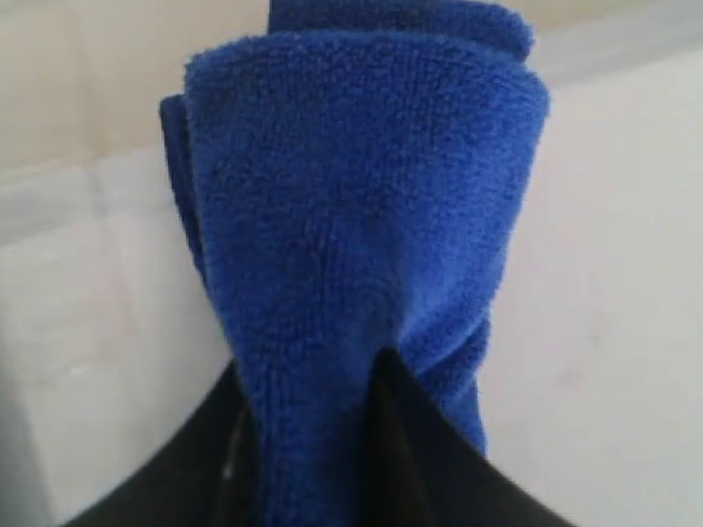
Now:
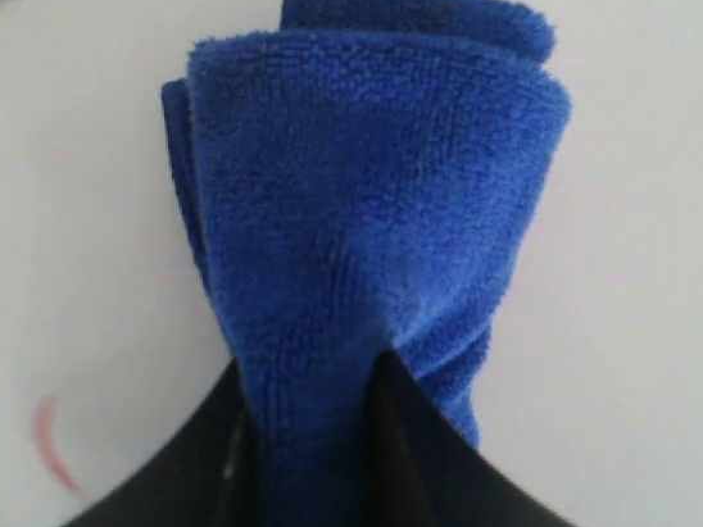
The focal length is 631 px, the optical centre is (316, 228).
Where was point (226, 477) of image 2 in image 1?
on the gripper
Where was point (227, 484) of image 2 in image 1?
on the gripper
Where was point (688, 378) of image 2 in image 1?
out of view
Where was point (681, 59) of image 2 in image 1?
out of view
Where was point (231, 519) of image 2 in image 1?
on the gripper
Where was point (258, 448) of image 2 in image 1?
on the gripper
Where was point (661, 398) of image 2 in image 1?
out of view
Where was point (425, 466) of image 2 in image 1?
on the gripper
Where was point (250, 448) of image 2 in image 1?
on the gripper
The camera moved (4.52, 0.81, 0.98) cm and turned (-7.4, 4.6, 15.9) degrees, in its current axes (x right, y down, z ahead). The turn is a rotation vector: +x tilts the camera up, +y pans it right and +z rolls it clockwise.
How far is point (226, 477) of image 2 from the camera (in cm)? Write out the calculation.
Same point in image 1: it moves with the camera, so can't triangulate
Estimated depth ≈ 7.5 cm
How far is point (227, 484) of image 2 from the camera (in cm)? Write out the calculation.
Same point in image 1: it moves with the camera, so can't triangulate
Estimated depth ≈ 7.4 cm
